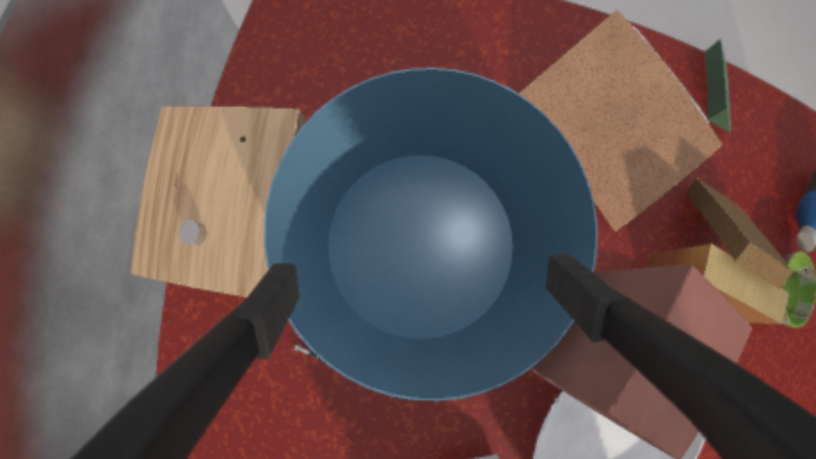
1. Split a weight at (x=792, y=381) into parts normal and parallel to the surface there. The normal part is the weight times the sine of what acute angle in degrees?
90°
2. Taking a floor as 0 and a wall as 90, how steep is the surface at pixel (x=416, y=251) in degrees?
0°
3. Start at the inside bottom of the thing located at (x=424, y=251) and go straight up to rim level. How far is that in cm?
13cm
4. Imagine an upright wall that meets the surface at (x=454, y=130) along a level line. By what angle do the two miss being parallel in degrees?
6°
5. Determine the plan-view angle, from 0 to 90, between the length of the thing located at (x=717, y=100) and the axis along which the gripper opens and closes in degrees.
70°
